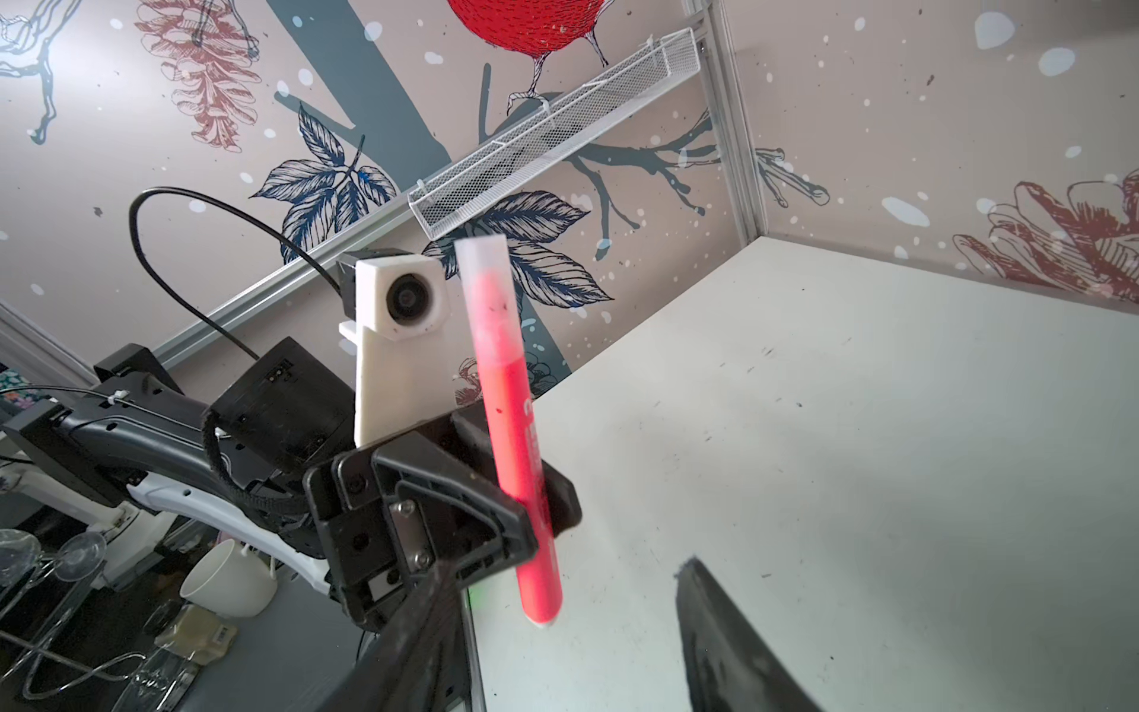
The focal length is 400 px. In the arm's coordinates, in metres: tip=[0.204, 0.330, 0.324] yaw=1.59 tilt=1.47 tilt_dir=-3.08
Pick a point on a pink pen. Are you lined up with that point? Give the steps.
Pink pen: at (484, 258)
Where the gripper would land if lowered vertically: below the image
Offset right in the image: about 0.001 m
Offset up in the image: about 0.057 m
Image right, in the arm's axes = (cos(yaw), sin(yaw)) = (cos(1.59), sin(1.59)) = (-0.019, 1.000)
Image up, in the arm's axes = (-sin(yaw), cos(yaw)) = (-1.000, -0.019)
Move = offset right * image right + offset up * image up = 0.001 * (-0.019, 1.000) + 0.057 * (-1.000, -0.019) = (-0.057, 0.000) m
New position = tip + move = (0.204, 0.330) + (-0.057, 0.000) = (0.147, 0.330) m
Length of the move = sqrt((-0.057)^2 + 0.000^2) = 0.057 m
Lined up (within 0.02 m)? 0.057 >= 0.02, so no
